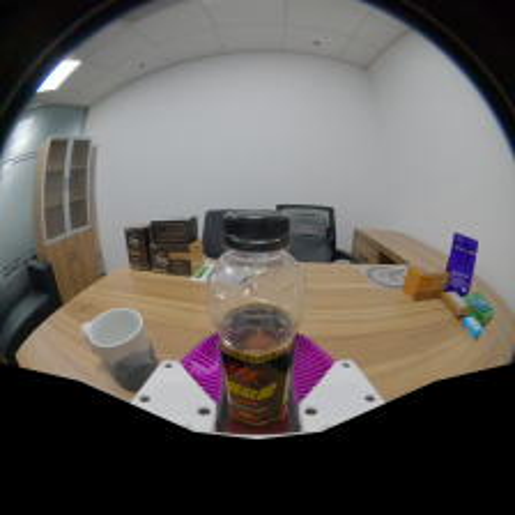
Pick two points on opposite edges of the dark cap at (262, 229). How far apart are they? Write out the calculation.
Actual span ~ 3.2 cm
Opposite edges: (224, 229), (288, 229)
Apparent span = 288 - 224 = 64 px
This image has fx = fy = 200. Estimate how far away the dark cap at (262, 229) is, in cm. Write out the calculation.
Distance from the camera = focal length * actual span / apparent span = 200 * 3.2 / 64 = 10.0 cm
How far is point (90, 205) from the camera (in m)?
1.718
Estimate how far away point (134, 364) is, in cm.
18.8
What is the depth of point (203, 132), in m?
1.508
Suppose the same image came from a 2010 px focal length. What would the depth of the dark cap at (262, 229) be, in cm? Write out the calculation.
Distance from the camera = focal length * actual span / apparent span = 2010 * 3.2 / 64 = 100.5 cm
